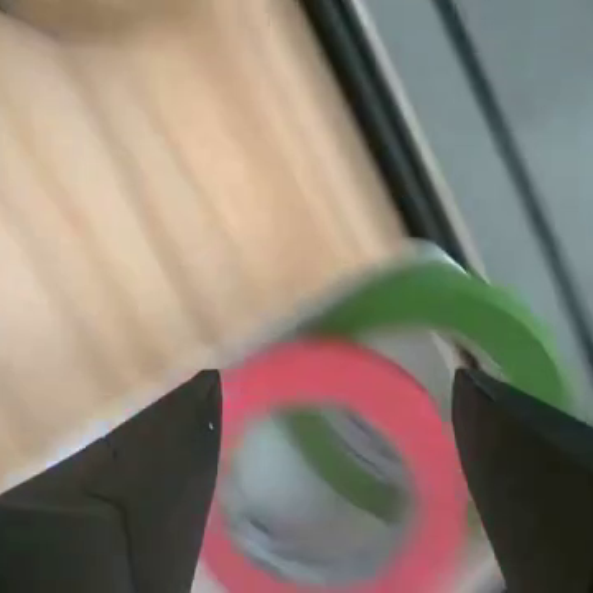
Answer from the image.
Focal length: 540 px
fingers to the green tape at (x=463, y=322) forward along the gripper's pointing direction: 9.5 cm
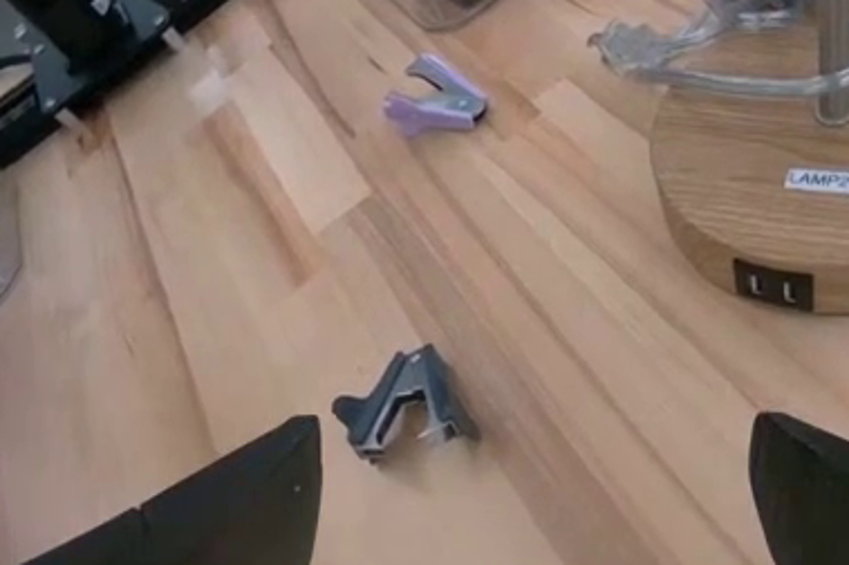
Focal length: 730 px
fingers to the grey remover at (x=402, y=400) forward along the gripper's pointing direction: 18.1 cm
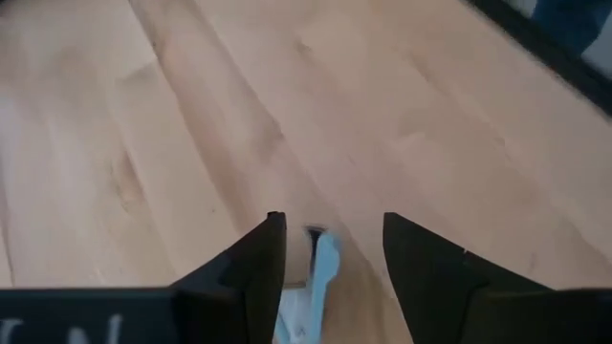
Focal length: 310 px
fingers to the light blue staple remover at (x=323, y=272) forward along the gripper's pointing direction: 3.0 cm
